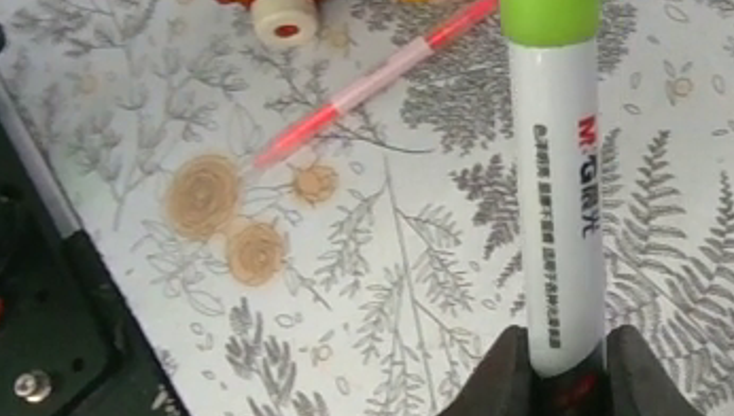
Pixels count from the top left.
(1) Give the depth of the surface at (658,181) relative to the camera. Report lengths in millimeters.
Solution: 338mm
(2) distance from camera to the surface at (631,383) in millimeters?
Solution: 108mm
(3) Let me know the depth of the surface at (310,249). Report lengths in millimeters.
Solution: 402mm
(4) What's the extra depth of the surface at (225,109) beyond the surface at (410,270) in millimeters?
Solution: 66mm
(5) What is the depth value of the surface at (378,257) in millimeters?
Solution: 385mm
(6) Q: distance between the surface at (310,249) and the surface at (378,257) in millimeters?
Solution: 32mm
(7) How far off is the surface at (718,334) from whoever took this picture in millimeters?
Solution: 312mm
